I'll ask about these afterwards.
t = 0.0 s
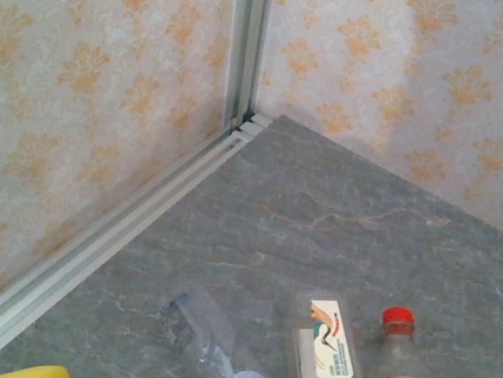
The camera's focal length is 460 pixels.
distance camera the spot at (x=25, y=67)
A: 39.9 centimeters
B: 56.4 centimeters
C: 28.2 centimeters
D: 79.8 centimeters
A: 39.9 centimeters
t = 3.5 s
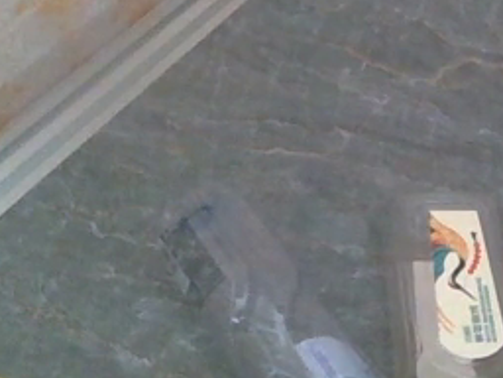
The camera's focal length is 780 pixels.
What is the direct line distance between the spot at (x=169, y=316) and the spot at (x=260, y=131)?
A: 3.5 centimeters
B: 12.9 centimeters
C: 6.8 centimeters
B: 12.9 centimeters
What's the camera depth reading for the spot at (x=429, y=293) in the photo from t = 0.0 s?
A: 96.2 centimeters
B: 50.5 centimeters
B: 50.5 centimeters
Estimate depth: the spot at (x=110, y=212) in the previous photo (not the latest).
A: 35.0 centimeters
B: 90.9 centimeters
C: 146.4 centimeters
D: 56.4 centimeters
D: 56.4 centimeters
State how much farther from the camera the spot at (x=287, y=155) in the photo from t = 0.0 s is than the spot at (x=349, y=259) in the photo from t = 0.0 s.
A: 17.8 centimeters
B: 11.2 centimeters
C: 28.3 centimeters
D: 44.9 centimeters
B: 11.2 centimeters
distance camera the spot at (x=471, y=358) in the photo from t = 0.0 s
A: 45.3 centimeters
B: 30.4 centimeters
A: 45.3 centimeters
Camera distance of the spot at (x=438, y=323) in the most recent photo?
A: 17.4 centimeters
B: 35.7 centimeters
B: 35.7 centimeters
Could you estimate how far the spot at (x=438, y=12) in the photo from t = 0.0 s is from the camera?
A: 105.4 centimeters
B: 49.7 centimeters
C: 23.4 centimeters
B: 49.7 centimeters
